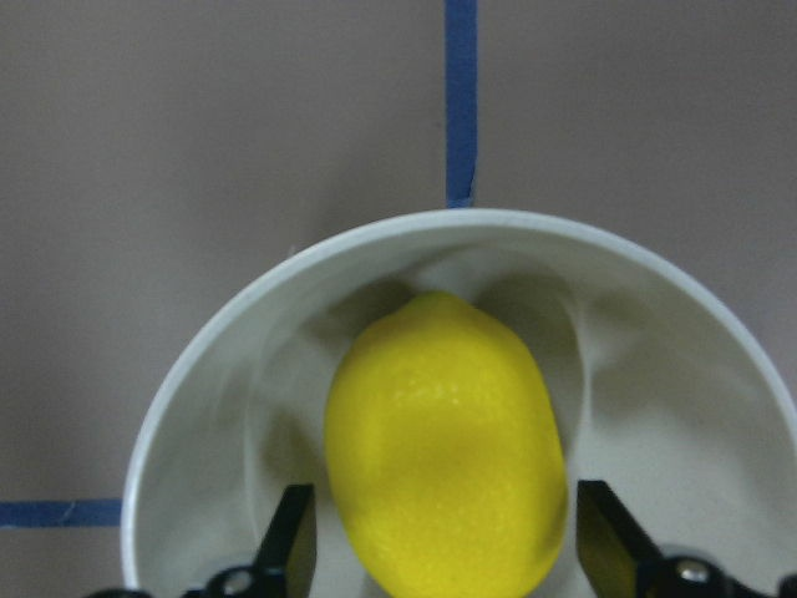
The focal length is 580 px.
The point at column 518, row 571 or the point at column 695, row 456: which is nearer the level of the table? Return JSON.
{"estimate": "point at column 695, row 456"}
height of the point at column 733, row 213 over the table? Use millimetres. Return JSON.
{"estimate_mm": 0}
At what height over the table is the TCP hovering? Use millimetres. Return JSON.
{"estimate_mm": 40}
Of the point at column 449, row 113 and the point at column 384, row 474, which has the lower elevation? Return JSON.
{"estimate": "point at column 449, row 113"}
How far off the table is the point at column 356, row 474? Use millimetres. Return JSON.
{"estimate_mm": 55}
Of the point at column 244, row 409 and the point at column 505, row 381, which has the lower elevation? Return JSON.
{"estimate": "point at column 244, row 409"}
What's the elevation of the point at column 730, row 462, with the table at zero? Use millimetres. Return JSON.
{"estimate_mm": 32}
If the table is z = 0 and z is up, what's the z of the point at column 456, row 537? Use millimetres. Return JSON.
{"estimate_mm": 60}
